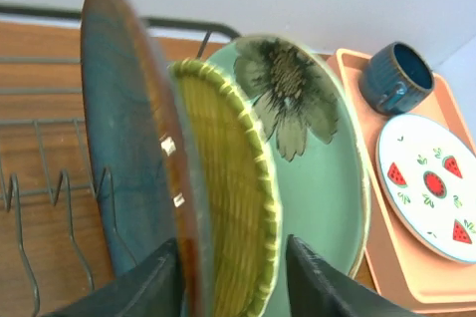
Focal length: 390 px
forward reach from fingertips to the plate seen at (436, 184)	25.2 centimetres
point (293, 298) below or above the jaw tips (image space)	below
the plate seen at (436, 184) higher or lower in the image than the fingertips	higher
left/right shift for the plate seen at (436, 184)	25.6 centimetres to the right
